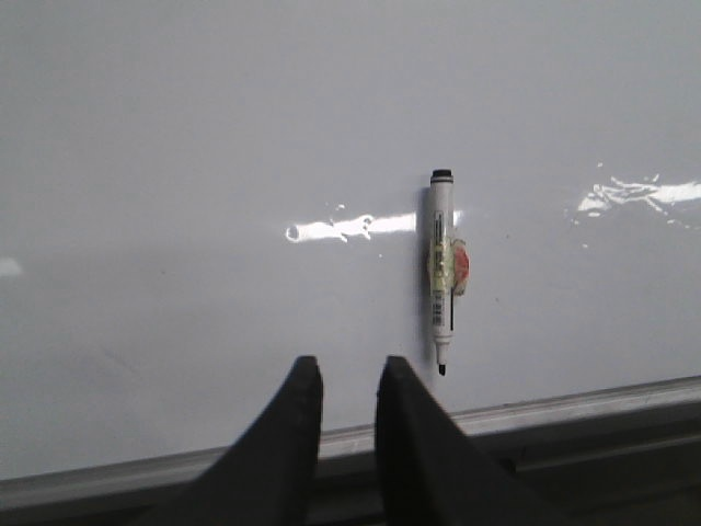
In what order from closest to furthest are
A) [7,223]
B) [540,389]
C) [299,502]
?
[299,502], [7,223], [540,389]

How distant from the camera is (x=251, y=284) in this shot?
1.172ft

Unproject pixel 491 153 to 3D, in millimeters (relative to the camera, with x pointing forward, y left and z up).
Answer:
(381, -99, 61)

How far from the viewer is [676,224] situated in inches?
15.63

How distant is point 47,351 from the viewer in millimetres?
339

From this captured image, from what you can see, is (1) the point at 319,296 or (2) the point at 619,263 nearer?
(1) the point at 319,296

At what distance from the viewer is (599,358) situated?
1.281ft

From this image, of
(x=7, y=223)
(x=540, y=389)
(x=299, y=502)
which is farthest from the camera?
(x=540, y=389)

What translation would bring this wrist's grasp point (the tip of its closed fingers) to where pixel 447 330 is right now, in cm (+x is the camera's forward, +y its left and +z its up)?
(23.2, -6.3, -2.5)

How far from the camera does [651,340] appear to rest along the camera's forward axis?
396 millimetres

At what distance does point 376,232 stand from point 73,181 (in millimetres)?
196

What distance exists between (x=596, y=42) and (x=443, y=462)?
1.301 ft

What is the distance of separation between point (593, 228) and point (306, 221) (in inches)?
8.09

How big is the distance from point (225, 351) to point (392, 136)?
0.600 ft

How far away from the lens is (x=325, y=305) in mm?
364

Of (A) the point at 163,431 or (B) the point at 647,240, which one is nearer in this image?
(A) the point at 163,431

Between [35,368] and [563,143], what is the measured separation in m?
0.38

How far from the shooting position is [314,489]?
423mm

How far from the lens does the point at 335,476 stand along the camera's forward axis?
1.217 ft

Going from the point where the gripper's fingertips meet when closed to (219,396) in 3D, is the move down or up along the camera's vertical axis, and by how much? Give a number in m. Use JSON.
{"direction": "down", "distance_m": 0.068}

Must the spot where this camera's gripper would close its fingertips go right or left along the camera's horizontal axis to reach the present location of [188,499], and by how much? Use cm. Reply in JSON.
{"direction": "left", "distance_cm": 1.9}

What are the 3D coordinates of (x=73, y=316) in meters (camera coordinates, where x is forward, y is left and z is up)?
(0.341, 0.174, -0.047)

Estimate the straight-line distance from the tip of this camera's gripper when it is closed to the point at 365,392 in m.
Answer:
0.26

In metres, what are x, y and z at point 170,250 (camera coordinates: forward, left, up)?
(0.350, 0.117, -0.006)

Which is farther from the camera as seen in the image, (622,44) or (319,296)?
(622,44)

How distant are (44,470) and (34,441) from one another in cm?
1.9

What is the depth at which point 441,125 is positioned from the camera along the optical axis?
37.7 centimetres
